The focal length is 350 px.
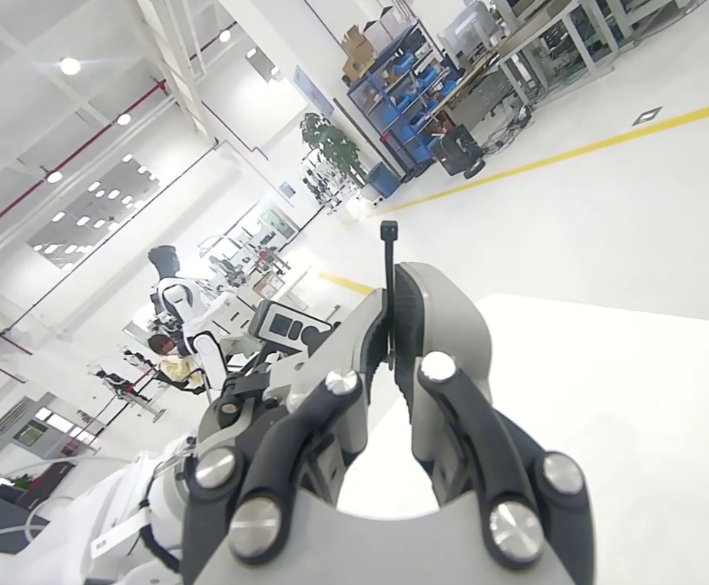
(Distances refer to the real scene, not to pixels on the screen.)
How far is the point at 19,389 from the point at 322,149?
747.2 centimetres

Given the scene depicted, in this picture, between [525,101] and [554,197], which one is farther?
[525,101]

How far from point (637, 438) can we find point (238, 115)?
8.511 meters

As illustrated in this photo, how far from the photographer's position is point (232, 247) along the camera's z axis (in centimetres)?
734.0

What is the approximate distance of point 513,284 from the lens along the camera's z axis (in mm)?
1712

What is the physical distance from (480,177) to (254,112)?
598.7 cm

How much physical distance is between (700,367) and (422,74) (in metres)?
5.551

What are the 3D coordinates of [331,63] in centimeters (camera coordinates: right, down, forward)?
(-29.8, -327.2, 486.5)

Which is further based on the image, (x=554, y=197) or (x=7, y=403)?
(x=7, y=403)

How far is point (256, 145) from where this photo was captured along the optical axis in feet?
24.551

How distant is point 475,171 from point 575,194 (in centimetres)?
167.0

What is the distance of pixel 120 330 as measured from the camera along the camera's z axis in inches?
297.35

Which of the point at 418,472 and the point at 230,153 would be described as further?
the point at 230,153

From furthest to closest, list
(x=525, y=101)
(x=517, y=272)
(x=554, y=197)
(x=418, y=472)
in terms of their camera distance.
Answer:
(x=525, y=101) > (x=554, y=197) > (x=517, y=272) > (x=418, y=472)

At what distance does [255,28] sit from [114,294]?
18.578 feet

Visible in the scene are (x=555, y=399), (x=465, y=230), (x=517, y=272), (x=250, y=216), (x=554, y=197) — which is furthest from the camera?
(x=250, y=216)

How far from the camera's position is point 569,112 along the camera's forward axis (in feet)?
8.749

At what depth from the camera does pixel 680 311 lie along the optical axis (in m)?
0.987

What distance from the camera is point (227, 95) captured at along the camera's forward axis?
291.03 inches

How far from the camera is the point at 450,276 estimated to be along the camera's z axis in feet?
7.543

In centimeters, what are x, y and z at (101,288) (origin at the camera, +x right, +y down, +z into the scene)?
(-498.0, -9.0, 742.3)

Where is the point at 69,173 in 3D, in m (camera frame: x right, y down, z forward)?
(-5.539, -2.360, 7.345)

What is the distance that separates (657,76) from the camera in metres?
2.018
